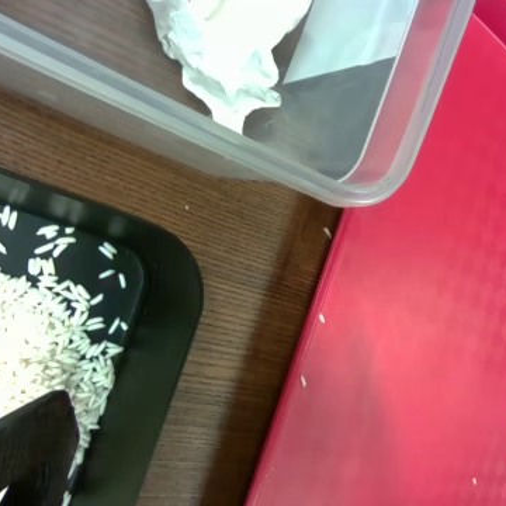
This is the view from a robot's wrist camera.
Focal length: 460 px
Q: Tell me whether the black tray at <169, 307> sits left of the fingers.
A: yes
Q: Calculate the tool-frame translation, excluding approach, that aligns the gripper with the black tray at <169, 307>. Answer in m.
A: left 0.048, then down 0.020
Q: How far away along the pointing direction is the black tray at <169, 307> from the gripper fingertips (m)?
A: 0.073
